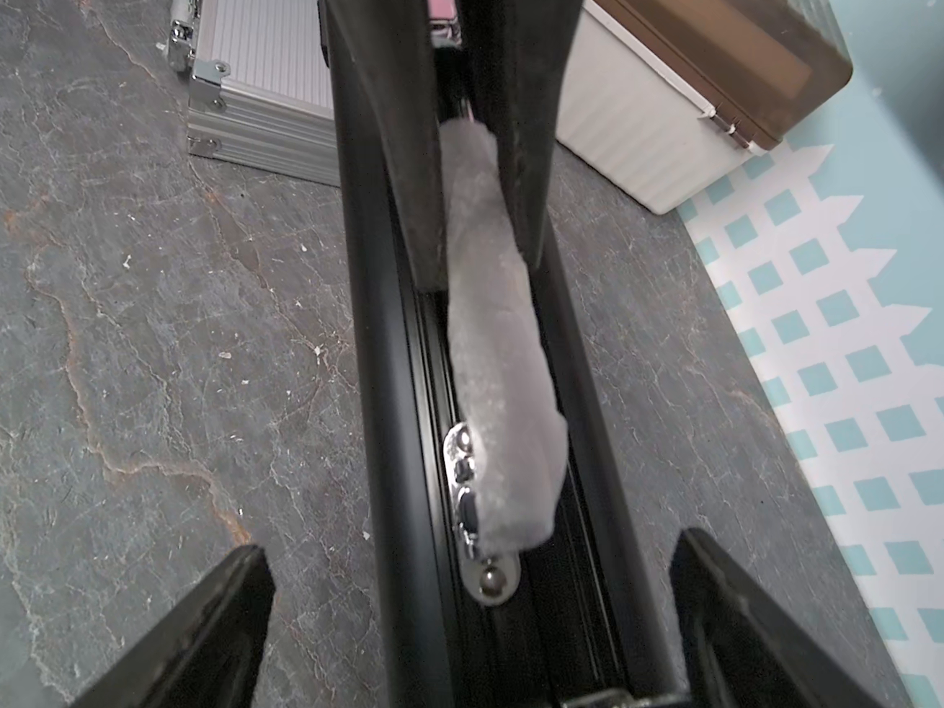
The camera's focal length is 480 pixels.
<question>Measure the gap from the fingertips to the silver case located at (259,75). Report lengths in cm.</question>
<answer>30.8</answer>
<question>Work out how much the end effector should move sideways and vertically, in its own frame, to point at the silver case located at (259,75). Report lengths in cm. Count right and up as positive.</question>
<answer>(-13.1, 7.4)</answer>
